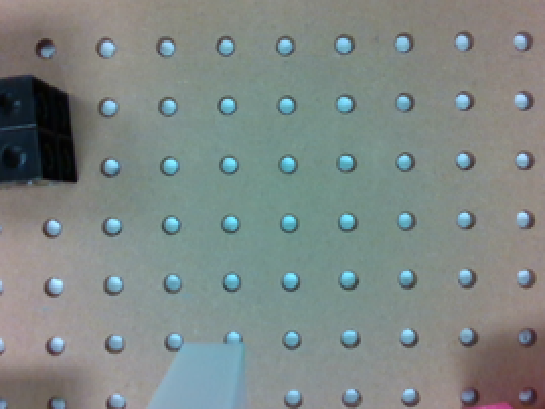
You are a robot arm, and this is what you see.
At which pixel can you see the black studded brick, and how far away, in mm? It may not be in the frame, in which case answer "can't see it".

(x=13, y=132), 230 mm

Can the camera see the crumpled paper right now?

No.

